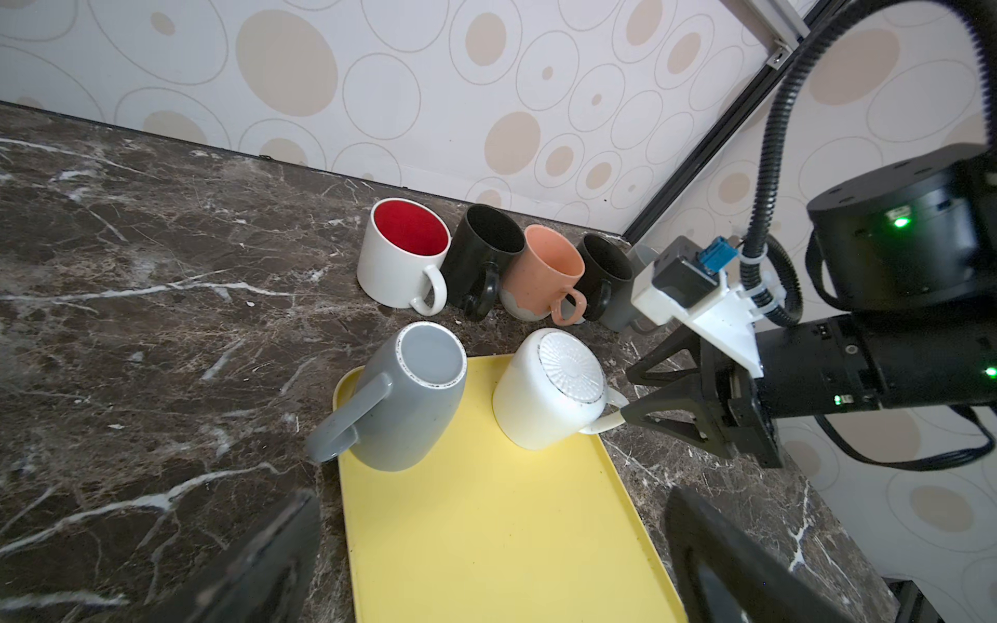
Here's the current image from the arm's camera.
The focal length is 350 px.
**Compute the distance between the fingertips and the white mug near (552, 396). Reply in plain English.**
Straight-line range from the fingertips to the white mug near (552, 396): 20.6 centimetres.

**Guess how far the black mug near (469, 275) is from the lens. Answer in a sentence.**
The photo places the black mug near (469, 275) at a depth of 40.4 centimetres.

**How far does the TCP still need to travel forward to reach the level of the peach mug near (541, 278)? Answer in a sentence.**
The peach mug near (541, 278) lies ahead of the gripper tips, along the gripper axis, by 33.1 centimetres.

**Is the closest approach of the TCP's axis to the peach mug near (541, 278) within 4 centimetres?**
no

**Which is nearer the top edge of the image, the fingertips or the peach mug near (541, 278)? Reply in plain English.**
The peach mug near (541, 278) is nearer the top of the image than the fingertips.

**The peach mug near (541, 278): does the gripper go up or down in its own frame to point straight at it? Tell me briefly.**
It's down in the gripper's frame.

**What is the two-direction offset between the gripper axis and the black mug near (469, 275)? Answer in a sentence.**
The gripper should go 2.4 centimetres to the left and 5.8 centimetres down.

